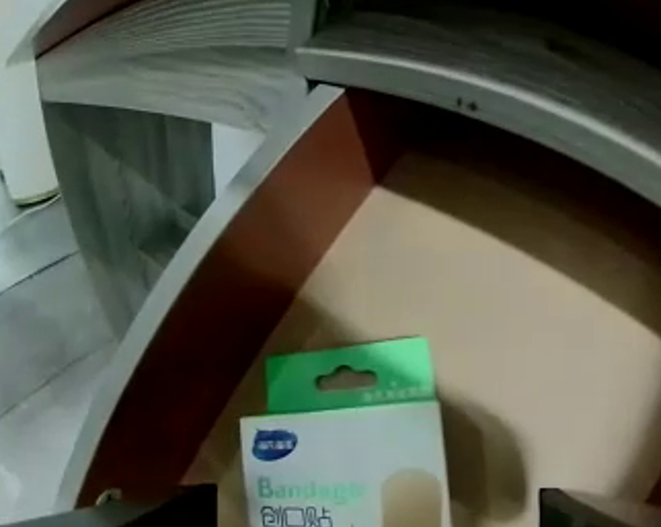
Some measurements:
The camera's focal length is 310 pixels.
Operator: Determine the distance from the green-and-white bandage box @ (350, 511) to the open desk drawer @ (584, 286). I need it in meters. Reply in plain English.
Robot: From the green-and-white bandage box @ (350, 511) to the open desk drawer @ (584, 286) it is 0.128 m.
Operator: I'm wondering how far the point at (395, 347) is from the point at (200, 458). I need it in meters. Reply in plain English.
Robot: Taking depth into account, the point at (200, 458) and the point at (395, 347) are 0.104 m apart.
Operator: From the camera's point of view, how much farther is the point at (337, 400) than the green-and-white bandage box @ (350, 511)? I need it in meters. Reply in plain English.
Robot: Seen from the camera, the point at (337, 400) lies further off than the green-and-white bandage box @ (350, 511) by about 0.031 m.
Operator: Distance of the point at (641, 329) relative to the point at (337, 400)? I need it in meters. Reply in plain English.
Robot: The estimated distance from the point at (641, 329) to the point at (337, 400) is 0.130 m.
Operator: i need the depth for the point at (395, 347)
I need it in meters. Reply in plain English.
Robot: The z-distance from the camera to the point at (395, 347) is 0.114 m.
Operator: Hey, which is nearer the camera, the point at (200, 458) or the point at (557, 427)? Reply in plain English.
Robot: The nearer to the camera, of the point at (200, 458) and the point at (557, 427), is the point at (557, 427).
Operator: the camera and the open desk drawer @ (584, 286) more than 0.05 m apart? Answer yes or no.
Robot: yes
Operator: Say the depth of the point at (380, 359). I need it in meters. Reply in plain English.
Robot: Measured from the camera, the point at (380, 359) is 0.114 m away.
